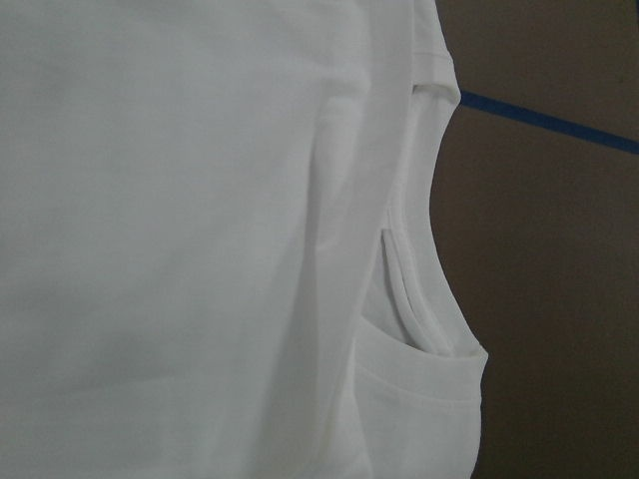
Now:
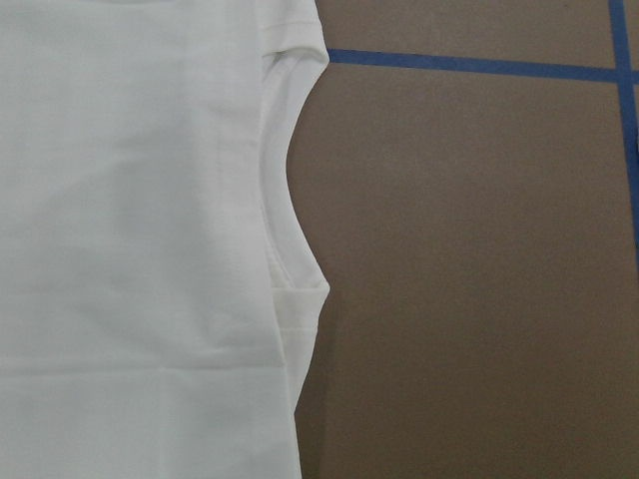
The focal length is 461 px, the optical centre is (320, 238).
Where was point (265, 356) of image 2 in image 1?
[441, 435]
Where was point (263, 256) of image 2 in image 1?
[425, 322]
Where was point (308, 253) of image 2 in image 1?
[462, 317]
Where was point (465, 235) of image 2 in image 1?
[577, 295]
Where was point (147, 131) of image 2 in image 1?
[291, 163]
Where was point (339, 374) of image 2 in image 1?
[499, 443]
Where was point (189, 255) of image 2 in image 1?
[353, 323]
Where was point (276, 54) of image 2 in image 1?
[410, 84]
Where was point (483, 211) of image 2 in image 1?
[587, 271]
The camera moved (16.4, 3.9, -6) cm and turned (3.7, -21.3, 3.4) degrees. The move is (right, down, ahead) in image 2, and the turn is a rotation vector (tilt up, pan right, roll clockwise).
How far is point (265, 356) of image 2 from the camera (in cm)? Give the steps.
In image 1: (441, 435)
Lens distortion: small
With the camera's turn undone = (441, 435) rotated by (-3.7, 21.3, -3.4) degrees = (681, 502)
Disparity in x = 681 - 265 = 416 px
Pixels from centre = 681 - 320 = 361 px
Depth = (focal length · move right - pixels from centre · move ahead) / disparity = (461 · 16.4 - 361 · (-6)) / 416 = (7560.4 - (-2166)) / 416 = 9726.4 / 416 = 23.4 cm
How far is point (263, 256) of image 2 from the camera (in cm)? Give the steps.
In image 1: (425, 322)
Lens distortion: small
With the camera's turn undone = (425, 322) rotated by (-3.7, 21.3, -3.4) degrees = (643, 358)
Disparity in x = 643 - 263 = 380 px
Pixels from centre = 643 - 320 = 323 px
Depth = (focal length · move right - pixels from centre · move ahead) / disparity = (461 · 16.4 - 323 · (-6)) / 380 = (7560.4 - (-1938)) / 380 = 9498.4 / 380 = 25.0 cm
